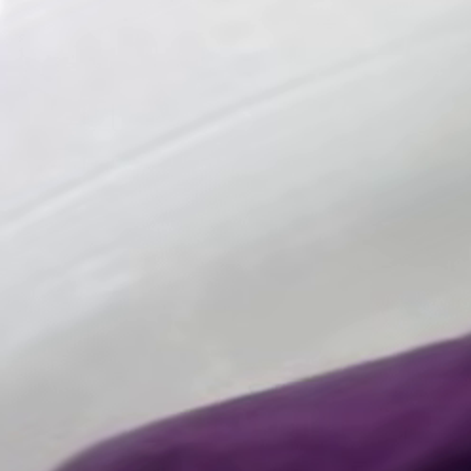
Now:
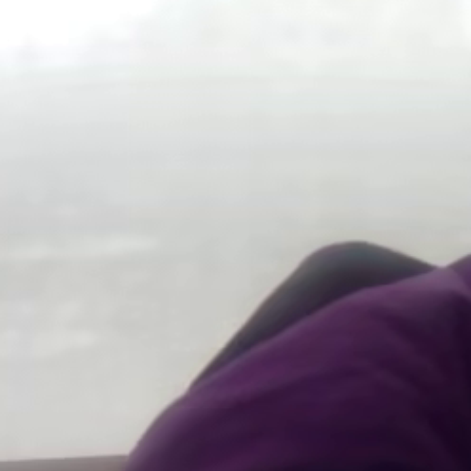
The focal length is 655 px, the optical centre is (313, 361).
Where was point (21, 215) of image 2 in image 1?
[38, 394]
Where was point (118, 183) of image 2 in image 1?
[95, 346]
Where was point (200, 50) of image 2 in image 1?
[105, 230]
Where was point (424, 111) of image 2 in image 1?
[301, 191]
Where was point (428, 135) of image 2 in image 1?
[313, 207]
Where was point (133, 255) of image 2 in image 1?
[131, 387]
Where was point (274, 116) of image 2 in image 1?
[185, 251]
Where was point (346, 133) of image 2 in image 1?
[247, 237]
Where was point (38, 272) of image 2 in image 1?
[69, 424]
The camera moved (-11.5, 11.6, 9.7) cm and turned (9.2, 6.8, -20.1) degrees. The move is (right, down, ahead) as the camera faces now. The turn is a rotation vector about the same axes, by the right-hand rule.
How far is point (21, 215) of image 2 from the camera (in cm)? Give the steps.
Match in image 1: (38, 394)
Lens distortion: too large to triangulate
Depth by eye ≈ 41.1 cm
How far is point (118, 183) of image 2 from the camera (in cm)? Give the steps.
Match in image 1: (95, 346)
Lens distortion: too large to triangulate
Depth by eye ≈ 41.6 cm
